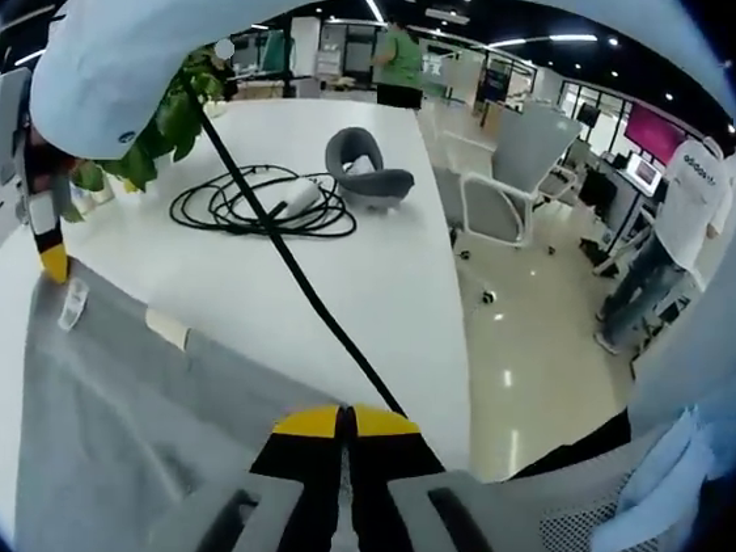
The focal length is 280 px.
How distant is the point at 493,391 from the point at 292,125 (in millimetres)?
1360

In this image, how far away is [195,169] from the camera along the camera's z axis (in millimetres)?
502

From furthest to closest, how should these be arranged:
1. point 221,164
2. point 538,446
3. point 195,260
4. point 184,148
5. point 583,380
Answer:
point 583,380 > point 538,446 > point 221,164 > point 184,148 > point 195,260

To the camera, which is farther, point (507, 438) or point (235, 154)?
point (507, 438)

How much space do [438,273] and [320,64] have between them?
6.37m

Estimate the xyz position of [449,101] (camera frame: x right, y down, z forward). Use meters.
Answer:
(1.813, -3.791, 5.021)

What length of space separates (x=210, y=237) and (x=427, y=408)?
343 millimetres

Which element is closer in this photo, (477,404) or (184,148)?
(184,148)

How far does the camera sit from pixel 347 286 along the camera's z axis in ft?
1.01

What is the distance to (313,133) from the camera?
0.72 metres

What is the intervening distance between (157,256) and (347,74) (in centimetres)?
632.7

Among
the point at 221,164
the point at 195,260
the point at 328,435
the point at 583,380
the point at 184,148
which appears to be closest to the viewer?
the point at 328,435

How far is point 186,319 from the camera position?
0.803ft

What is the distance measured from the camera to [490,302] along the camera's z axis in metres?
1.49

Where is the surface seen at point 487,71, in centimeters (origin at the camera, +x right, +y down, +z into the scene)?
(260.2, -435.8, 433.8)

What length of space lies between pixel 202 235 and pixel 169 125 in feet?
0.60

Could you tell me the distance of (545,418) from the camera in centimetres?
101.8

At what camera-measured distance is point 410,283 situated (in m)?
0.32

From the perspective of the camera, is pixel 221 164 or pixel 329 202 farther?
pixel 221 164

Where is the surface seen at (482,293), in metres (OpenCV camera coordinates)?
(0.682, 0.099, 1.558)

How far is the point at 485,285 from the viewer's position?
5.289 feet

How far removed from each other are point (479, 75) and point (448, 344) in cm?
647.6

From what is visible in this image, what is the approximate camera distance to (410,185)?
0.39m
